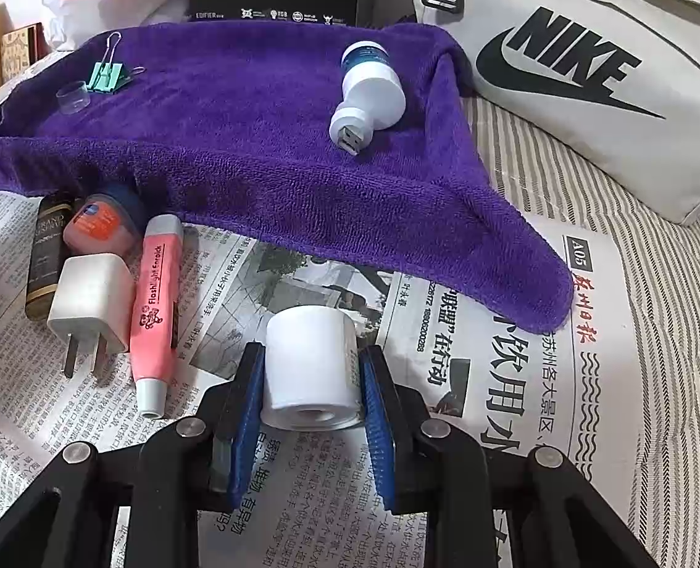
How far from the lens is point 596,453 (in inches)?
4.35

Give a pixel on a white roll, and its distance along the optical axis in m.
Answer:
(312,365), 0.101 m

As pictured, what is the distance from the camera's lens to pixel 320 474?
105mm

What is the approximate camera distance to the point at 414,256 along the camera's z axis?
144 mm

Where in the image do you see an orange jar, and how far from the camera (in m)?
[99, 226], 0.132 m

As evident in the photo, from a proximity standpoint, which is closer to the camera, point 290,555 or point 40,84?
point 290,555

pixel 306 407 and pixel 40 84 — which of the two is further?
pixel 40 84

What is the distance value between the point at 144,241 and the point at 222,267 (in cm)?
3.6

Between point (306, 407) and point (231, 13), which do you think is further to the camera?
point (231, 13)

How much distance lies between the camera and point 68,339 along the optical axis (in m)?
0.11

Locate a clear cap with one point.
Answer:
[73,97]

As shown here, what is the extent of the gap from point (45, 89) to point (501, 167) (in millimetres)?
359

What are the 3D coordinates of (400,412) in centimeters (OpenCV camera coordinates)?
(1.2, 3.0, 8.6)

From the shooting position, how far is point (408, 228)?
0.14 metres

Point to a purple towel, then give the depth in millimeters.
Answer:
(244, 137), 199 millimeters

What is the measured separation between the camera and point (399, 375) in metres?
0.13

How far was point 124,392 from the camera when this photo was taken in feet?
0.37

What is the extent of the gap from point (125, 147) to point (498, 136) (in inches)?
9.11

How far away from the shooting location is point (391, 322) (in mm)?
141

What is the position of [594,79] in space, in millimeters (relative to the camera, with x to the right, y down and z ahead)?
(171, -133, 191)

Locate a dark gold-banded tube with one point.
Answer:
(47,260)

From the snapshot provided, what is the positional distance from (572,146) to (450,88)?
0.12 m

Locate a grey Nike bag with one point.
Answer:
(615,75)
